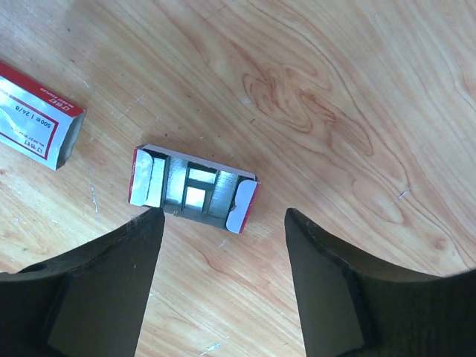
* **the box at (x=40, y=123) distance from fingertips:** 0.11 meters
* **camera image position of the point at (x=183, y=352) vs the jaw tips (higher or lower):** lower
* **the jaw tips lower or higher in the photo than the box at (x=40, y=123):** lower
